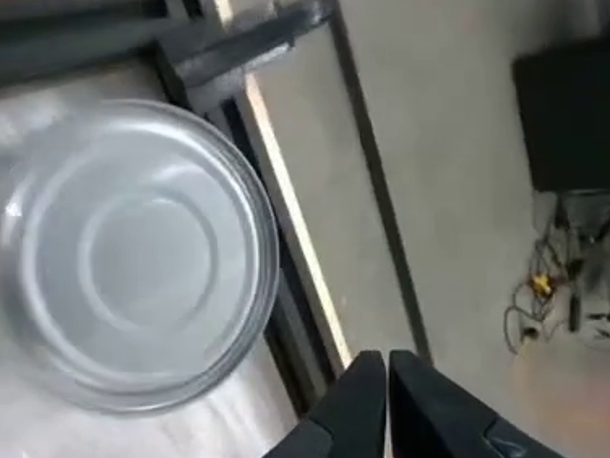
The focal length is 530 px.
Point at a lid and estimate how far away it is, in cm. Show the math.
Pixel: (141, 216)
Edge pixels: (17, 266), (277, 243)
Size in the image = sqrt((277 - 17)^2 + (266 - 243)^2) = 261 px
Physical size: about 7.5 cm
Depth = focal length * physical size / size in the image = 530 * 7.5 / 261 = 15.2 cm
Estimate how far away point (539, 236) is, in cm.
238.3
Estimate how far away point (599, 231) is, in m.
2.848
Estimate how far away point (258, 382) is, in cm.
21.2
